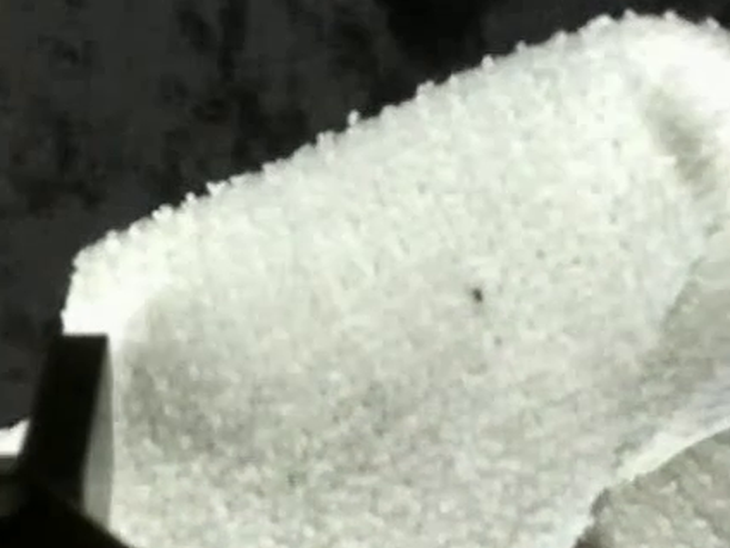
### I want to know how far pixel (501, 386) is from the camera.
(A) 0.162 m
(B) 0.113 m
A

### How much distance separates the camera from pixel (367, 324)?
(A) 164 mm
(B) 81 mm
A

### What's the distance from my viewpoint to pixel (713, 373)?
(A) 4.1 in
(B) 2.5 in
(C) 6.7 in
C

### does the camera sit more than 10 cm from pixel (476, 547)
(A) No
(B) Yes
B

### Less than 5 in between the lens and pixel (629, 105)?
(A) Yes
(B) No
B

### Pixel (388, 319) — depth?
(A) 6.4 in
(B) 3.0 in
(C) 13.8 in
A

